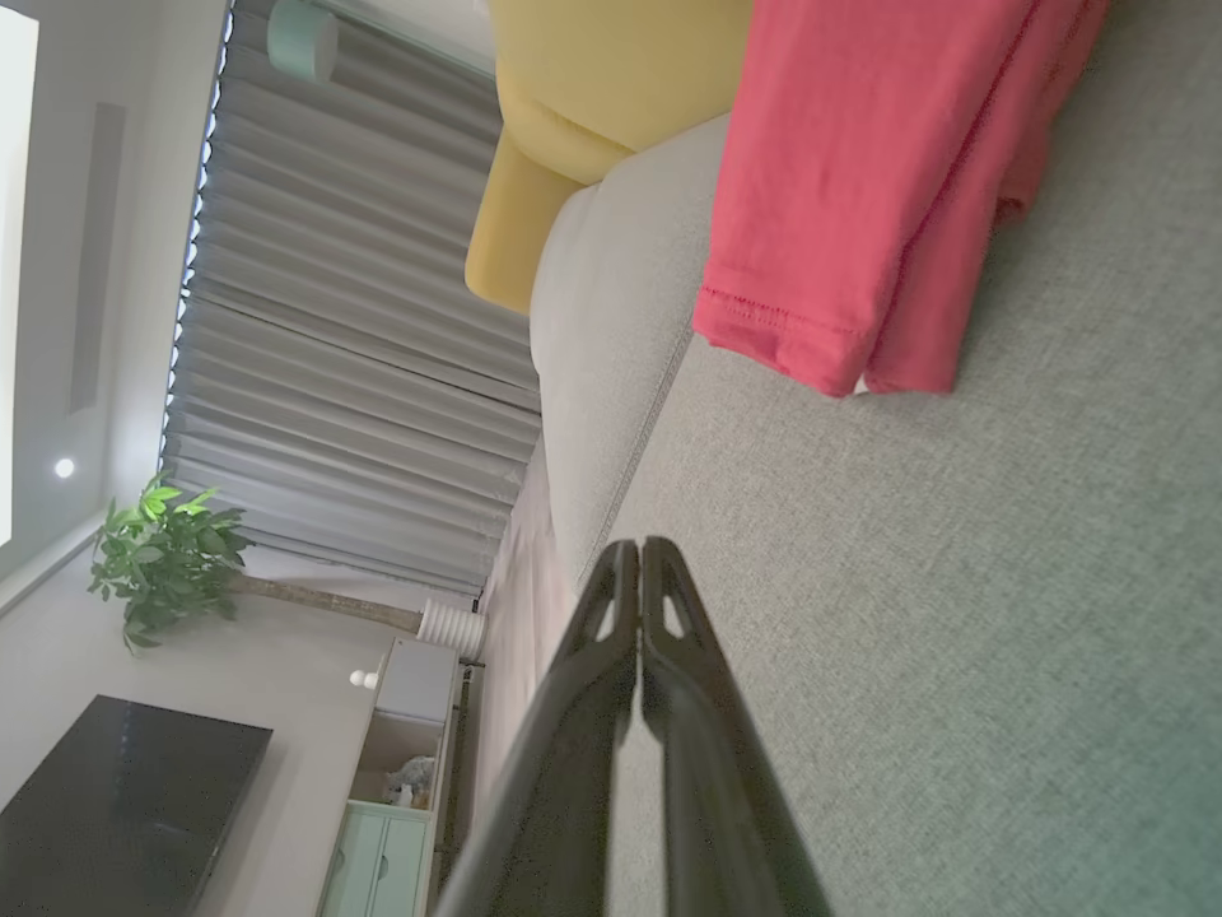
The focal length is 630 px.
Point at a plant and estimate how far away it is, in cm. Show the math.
Pixel: (155, 553)
Opposite edges: (115, 598), (239, 514)
Apparent span = sqrt((239 - 115)^2 + (598 - 514)^2) = 150 px
True span ≈ 71.8 cm
Distance = focal length * true span / apparent span = 630 * 71.8 / 150 = 301.6 cm
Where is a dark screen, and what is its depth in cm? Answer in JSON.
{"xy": [112, 815], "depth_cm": 214.8}
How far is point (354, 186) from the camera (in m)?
3.164
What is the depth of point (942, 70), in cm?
15.3
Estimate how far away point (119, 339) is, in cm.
326.1
